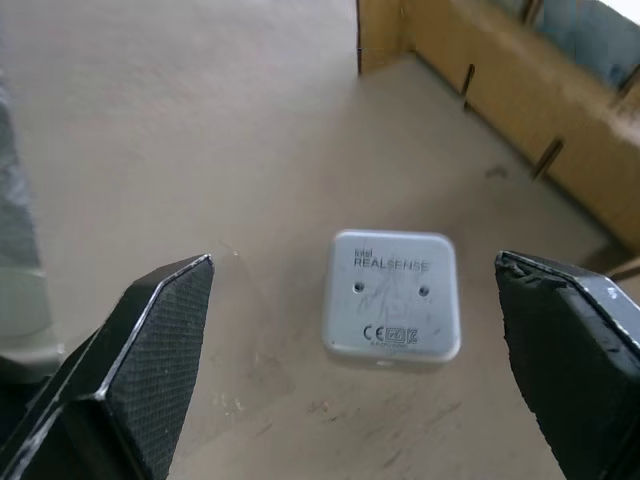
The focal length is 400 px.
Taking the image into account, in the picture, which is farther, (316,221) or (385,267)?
(316,221)

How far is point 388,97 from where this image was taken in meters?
0.18

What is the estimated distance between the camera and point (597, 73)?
0.442ft

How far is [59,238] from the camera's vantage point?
0.539ft

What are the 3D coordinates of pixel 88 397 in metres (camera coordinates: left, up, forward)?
(0.031, -0.022, 0.054)

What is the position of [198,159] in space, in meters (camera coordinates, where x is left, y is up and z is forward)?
(0.052, 0.035, 0.177)

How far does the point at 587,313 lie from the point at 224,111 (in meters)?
0.17

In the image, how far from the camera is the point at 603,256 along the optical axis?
0.469 ft

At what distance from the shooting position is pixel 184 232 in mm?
161

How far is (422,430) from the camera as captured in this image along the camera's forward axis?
0.392 ft

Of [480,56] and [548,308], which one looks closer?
[548,308]

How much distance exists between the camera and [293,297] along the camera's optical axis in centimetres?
14.5

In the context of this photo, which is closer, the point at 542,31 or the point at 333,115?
the point at 542,31

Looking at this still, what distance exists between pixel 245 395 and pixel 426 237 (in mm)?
80

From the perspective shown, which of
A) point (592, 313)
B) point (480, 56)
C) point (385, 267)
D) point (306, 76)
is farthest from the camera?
point (306, 76)

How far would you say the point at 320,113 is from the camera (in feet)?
0.60

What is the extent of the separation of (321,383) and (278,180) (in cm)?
8.4

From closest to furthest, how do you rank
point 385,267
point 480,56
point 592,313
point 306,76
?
point 592,313 → point 385,267 → point 480,56 → point 306,76

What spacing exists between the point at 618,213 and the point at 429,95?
0.298 feet

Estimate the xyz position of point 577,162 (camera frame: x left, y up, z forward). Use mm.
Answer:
(-92, 27, 138)

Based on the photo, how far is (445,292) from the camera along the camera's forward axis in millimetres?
120

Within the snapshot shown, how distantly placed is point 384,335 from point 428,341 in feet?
0.04

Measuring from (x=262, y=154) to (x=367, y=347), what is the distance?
10.0 cm
